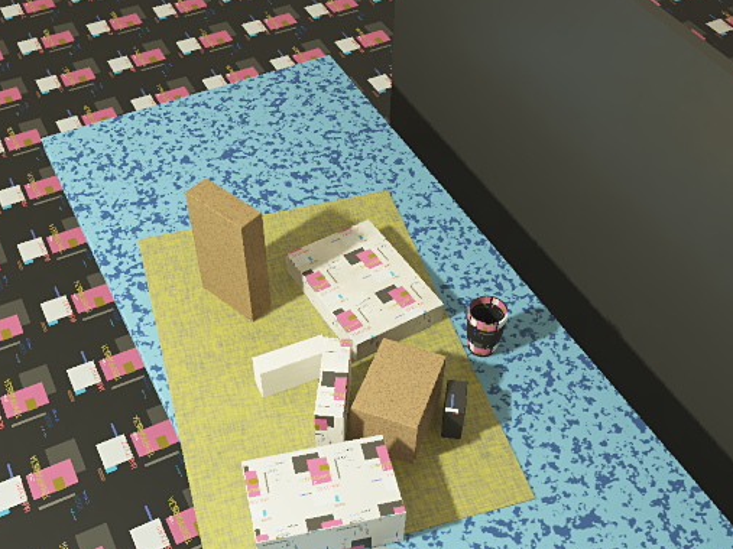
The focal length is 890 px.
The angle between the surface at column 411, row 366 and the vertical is 90°.
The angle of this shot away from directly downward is 43°.
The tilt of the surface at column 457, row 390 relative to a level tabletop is 0°.
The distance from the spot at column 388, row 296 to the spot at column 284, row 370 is 0.197 m.
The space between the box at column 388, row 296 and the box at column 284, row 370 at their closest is 0.037 m.
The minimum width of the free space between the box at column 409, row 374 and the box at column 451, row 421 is 0.009 m.
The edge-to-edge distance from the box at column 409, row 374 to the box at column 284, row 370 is 0.066 m.
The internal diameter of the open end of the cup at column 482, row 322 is 0.048 m.
